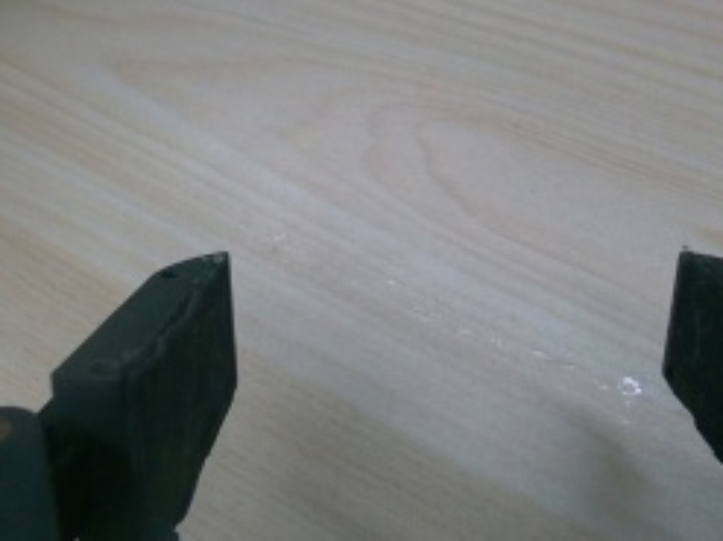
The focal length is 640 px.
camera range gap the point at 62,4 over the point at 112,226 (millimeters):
46
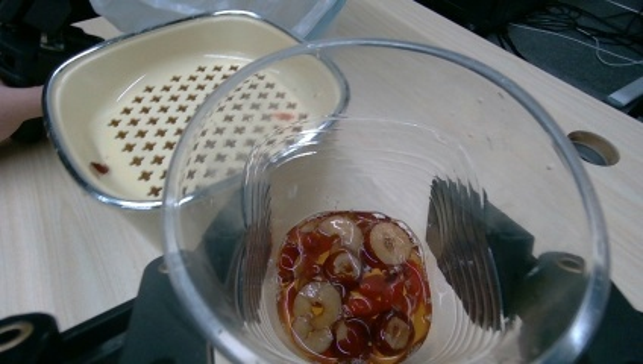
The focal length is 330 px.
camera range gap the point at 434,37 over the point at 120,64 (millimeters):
256
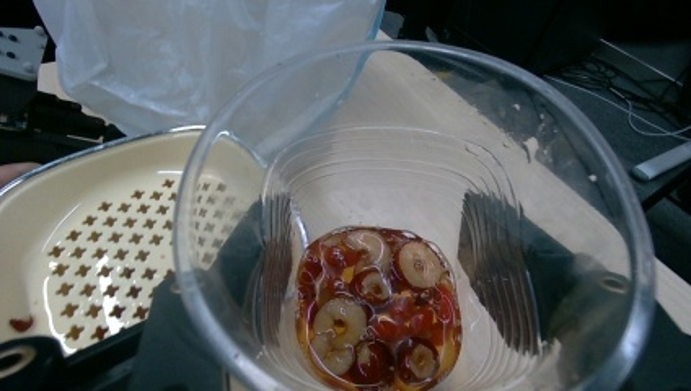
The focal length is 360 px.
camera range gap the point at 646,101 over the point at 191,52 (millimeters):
1504
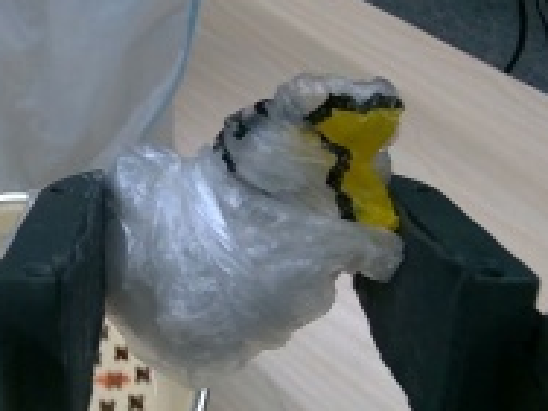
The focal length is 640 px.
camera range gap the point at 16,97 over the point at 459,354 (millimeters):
176
